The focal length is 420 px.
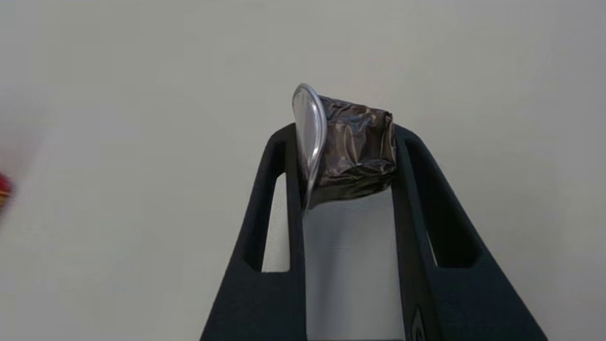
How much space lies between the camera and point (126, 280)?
0.480ft

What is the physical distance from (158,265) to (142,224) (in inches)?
0.67

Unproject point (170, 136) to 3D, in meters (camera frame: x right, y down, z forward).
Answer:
(-0.051, -0.013, 0.162)

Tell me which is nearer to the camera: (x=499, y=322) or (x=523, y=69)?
(x=499, y=322)

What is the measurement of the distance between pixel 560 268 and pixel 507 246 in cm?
1.6

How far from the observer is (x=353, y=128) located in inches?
4.18

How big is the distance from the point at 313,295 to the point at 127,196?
0.078 metres

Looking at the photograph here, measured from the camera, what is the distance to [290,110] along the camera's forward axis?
6.22 inches

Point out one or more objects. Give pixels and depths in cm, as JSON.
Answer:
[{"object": "coffee capsule", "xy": [350, 149], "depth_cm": 10.5}]

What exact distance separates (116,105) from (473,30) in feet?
0.472

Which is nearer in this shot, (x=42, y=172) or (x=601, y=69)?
(x=601, y=69)

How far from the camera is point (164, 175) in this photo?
157 millimetres

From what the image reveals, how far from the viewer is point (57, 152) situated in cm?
16.8

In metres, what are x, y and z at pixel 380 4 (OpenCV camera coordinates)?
(0.031, -0.068, 0.167)

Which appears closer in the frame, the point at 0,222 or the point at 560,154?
the point at 560,154

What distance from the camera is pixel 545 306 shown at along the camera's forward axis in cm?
12.4

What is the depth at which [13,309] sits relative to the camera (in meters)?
0.149

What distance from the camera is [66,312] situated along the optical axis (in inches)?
5.74
